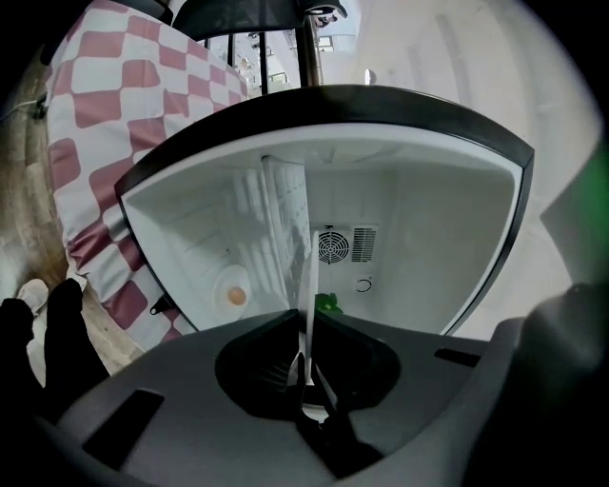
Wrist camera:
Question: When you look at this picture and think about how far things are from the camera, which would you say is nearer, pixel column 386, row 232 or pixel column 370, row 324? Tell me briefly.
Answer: Pixel column 370, row 324 sits closer.

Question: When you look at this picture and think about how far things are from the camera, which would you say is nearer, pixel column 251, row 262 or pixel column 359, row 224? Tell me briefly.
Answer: Pixel column 359, row 224 sits closer.

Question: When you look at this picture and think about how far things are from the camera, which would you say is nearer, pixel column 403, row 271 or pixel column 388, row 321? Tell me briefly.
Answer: Pixel column 403, row 271 sits closer.

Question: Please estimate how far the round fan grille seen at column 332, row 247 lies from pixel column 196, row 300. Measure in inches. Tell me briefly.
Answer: approx 11.7 inches

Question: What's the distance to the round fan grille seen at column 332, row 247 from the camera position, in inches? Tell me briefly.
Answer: Looks like 11.9 inches.

